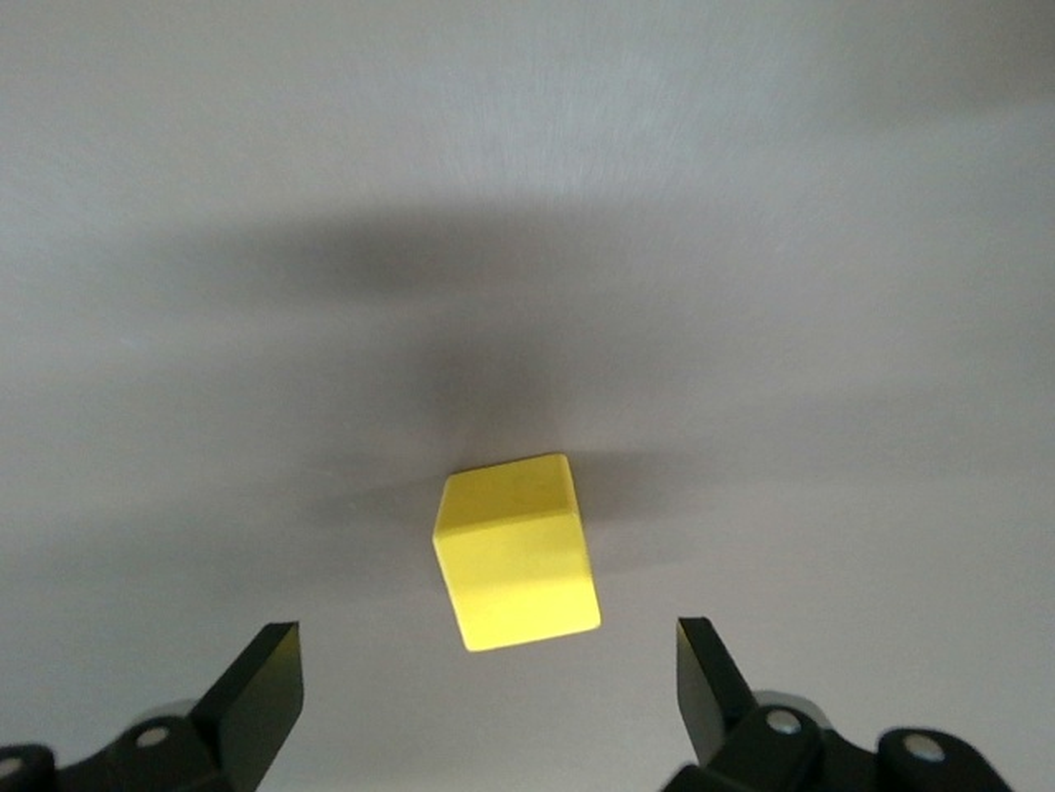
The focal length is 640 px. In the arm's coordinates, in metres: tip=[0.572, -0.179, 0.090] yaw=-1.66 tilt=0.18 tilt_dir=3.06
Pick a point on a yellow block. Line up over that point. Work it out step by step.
Yellow block: pixel (515, 553)
Spot straight below the gripper: (497, 529)
Gap right in the picture: about 0.006 m
Gap up in the picture: about -0.009 m
Picture right, in the arm's axes = (cos(yaw), sin(yaw)) = (cos(-1.66), sin(-1.66)) = (-0.089, -0.996)
Picture up, in the arm's axes = (-sin(yaw), cos(yaw)) = (0.996, -0.089)
Move = gap right * picture right + gap up * picture up = 0.006 * (-0.089, -0.996) + (-0.009) * (0.996, -0.089) = (-0.009, -0.005) m
Goal = tip + move = (0.572, -0.179) + (-0.009, -0.005) = (0.563, -0.184) m
Length of the move = sqrt((-0.009)^2 + (-0.005)^2) = 0.010 m
Lined up already (within 0.02 m)? 0.010 < 0.02, so yes
